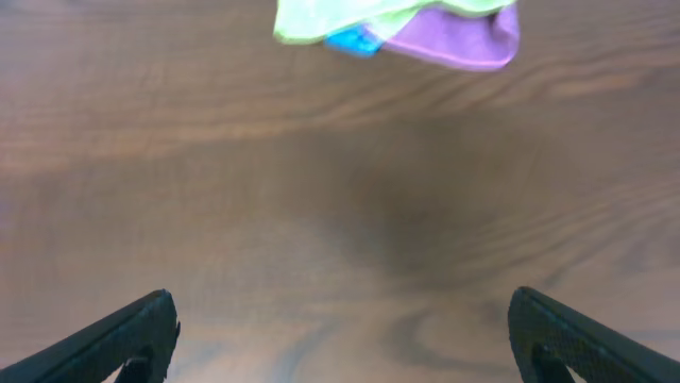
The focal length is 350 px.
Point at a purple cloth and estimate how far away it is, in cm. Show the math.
Location: (473, 44)
Endpoints: (386, 41), (518, 37)
Size in pixels = sqrt((518 - 386)^2 + (41 - 37)^2) = 132 px
True size ≈ 13.6 cm
Distance = focal length * true size / size in pixels = 350 * 13.6 / 132 = 36.1 cm
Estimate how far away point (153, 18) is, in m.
0.406
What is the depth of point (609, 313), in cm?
26.8
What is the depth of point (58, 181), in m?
0.322
